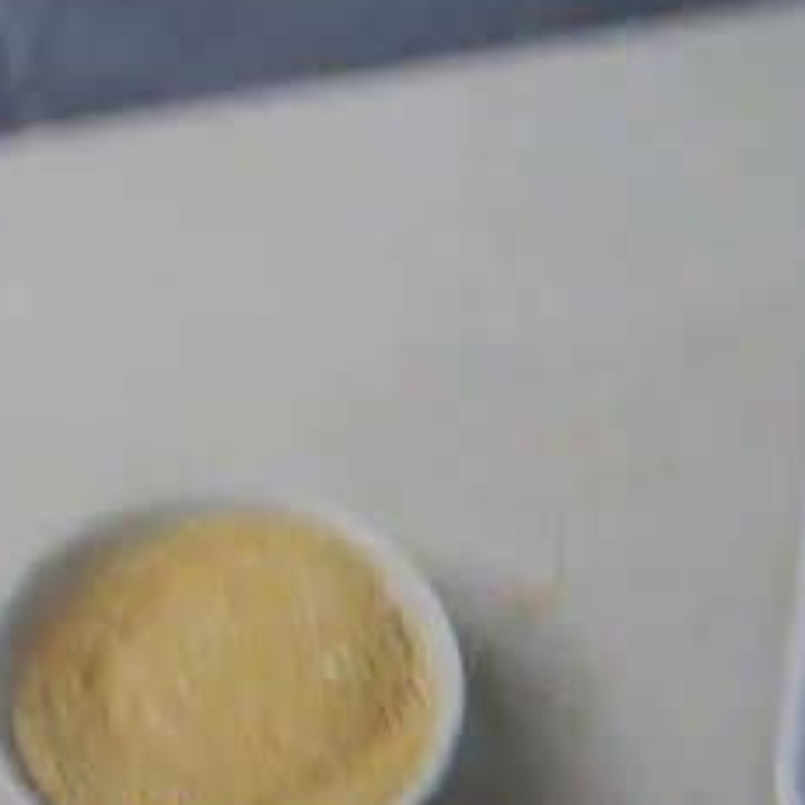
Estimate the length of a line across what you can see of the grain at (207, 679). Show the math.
Actual span ≈ 10.7 cm
Endpoints: (17, 691), (422, 666)
Apparent span = √((422 − 17)² + (691 − 666)²) = 406 px
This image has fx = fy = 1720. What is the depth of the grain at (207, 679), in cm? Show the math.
Depth = focal length × actual span ÷ apparent span = 1720 × 10.7 ÷ 406 = 45.3 cm
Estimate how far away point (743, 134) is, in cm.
66.6
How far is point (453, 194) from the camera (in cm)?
64.9
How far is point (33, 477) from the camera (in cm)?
55.9
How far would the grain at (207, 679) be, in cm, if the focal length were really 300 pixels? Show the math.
Depth = focal length × actual span ÷ apparent span = 300 × 10.7 ÷ 406 = 7.9 cm
